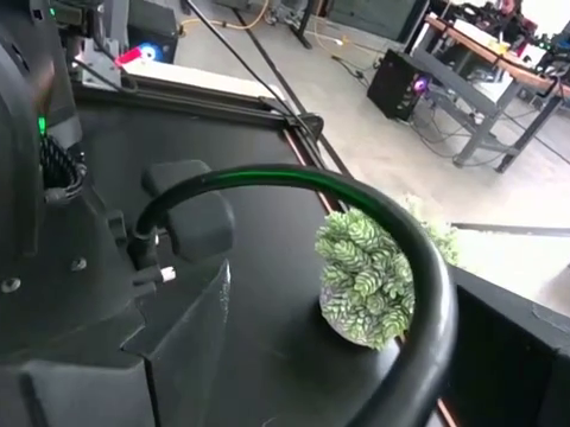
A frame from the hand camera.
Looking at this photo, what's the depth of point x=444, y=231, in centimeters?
33.3
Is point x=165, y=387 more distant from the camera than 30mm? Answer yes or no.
yes
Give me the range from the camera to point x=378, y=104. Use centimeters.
348.1
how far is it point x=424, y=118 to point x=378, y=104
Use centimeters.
42.9
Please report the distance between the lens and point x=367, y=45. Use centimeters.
484.5
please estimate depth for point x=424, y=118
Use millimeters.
3443
